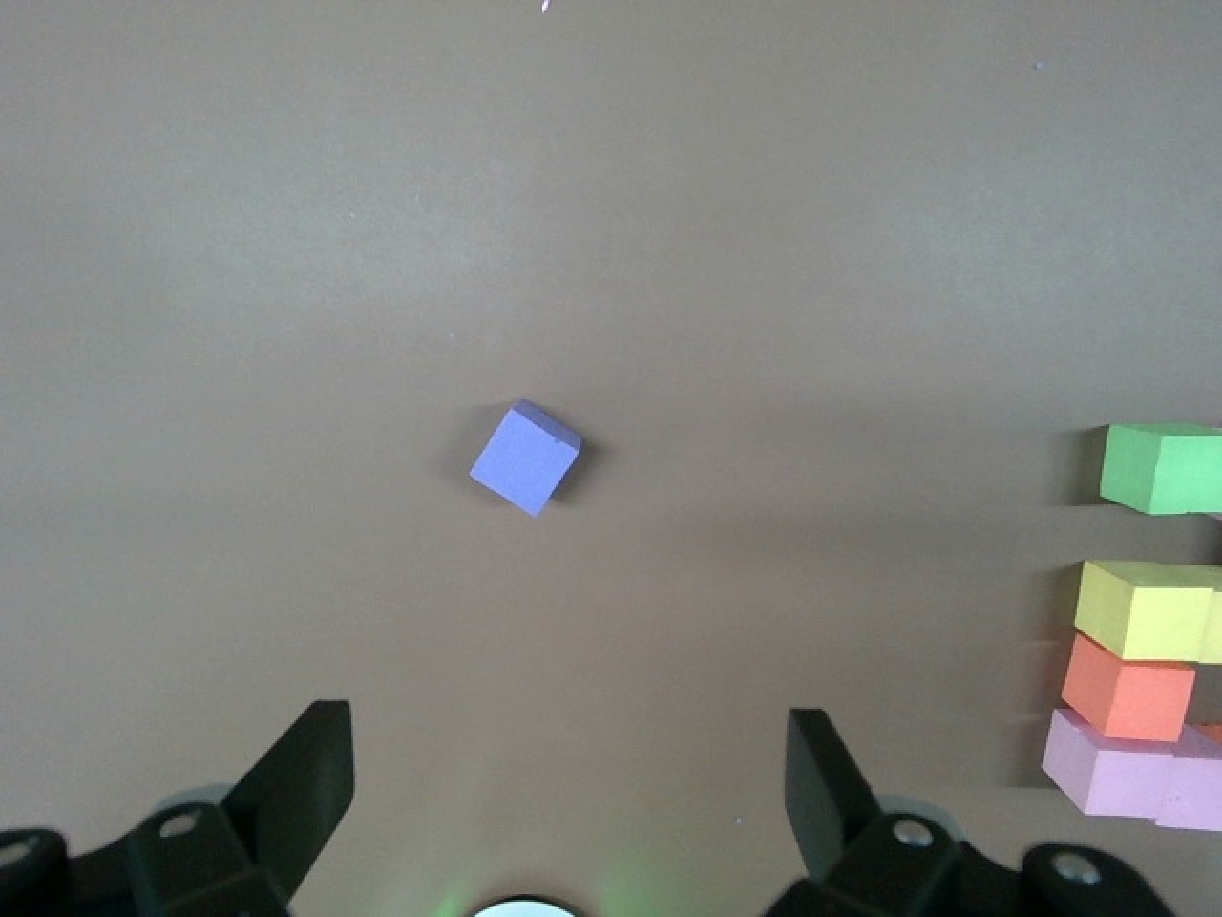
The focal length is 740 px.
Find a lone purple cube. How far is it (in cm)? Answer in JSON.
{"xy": [526, 461], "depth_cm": 54.1}
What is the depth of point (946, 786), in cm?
66.1
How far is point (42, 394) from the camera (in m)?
0.59
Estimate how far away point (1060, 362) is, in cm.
58.0
